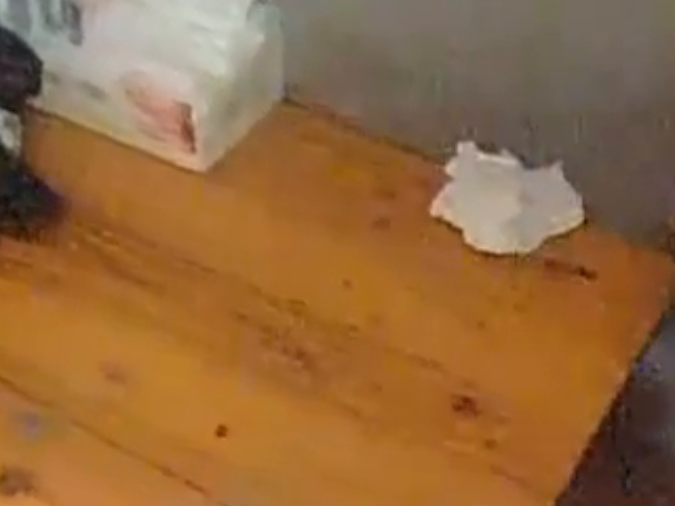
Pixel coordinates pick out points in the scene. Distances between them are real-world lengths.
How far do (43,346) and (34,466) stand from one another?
0.237 ft

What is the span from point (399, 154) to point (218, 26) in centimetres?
12.0

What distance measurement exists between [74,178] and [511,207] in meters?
0.239

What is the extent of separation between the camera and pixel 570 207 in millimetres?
691

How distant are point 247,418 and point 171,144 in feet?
0.571

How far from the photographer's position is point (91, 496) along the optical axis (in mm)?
589

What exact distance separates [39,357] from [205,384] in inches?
3.20

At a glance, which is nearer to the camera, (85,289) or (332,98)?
(85,289)

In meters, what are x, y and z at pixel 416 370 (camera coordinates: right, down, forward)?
(0.040, 0.059, 0.652)

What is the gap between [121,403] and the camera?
0.631m

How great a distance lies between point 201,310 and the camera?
0.664 meters

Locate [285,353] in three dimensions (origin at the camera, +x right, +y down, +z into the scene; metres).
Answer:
(-0.025, 0.050, 0.651)

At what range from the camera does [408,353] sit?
25.88 inches

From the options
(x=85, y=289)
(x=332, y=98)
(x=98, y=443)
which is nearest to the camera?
(x=98, y=443)

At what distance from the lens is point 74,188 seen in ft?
2.374

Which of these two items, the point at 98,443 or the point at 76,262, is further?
the point at 76,262

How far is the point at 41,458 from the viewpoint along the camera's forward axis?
60.3 cm

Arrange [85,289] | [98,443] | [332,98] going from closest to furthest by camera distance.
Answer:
[98,443]
[85,289]
[332,98]

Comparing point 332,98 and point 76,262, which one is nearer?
point 76,262

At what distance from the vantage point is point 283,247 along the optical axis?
0.682 metres

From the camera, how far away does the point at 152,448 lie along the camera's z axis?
614 mm

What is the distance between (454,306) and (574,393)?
77mm

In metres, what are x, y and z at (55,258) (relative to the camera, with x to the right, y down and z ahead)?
(-0.143, 0.002, 0.688)
